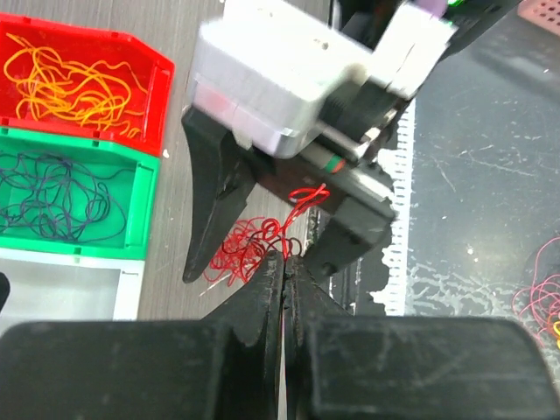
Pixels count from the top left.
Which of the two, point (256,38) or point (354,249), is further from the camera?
point (354,249)
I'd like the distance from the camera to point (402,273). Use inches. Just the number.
20.0
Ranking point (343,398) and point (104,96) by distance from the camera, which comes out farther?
point (104,96)
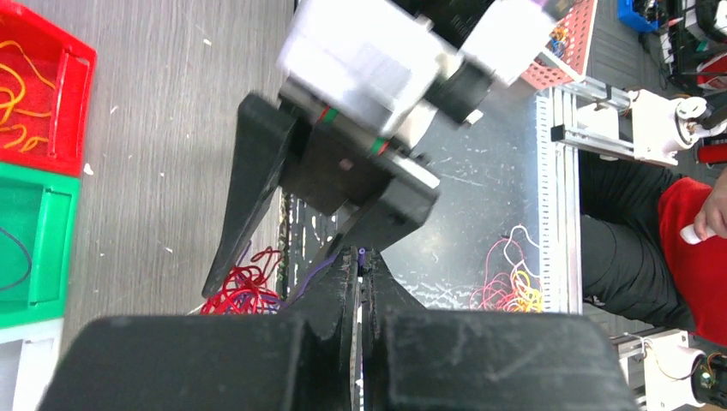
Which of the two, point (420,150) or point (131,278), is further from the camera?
point (420,150)
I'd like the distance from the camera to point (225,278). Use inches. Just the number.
8.1
